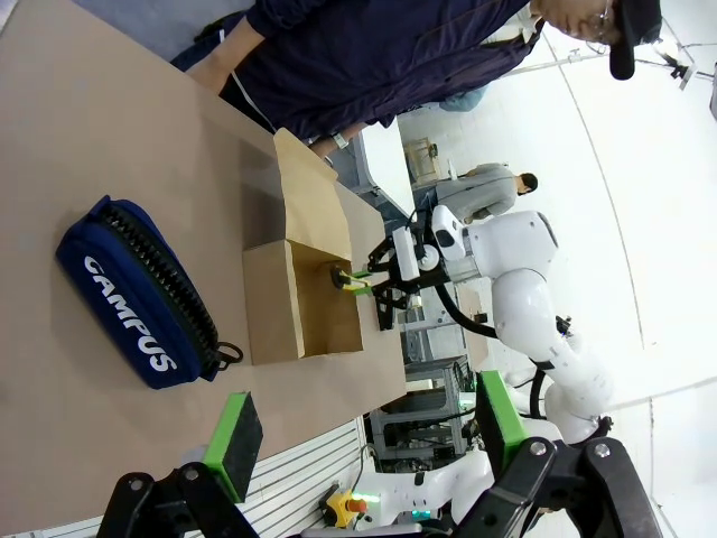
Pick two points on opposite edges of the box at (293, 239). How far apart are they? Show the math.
Actual size ≈ 41.2 cm
Opposite edges: (280, 130), (307, 356)
Size in the image = √((307 − 280)² + (356 − 130)²) = 228 px
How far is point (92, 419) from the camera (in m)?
0.332
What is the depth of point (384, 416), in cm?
281.7
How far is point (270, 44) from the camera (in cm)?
68.1
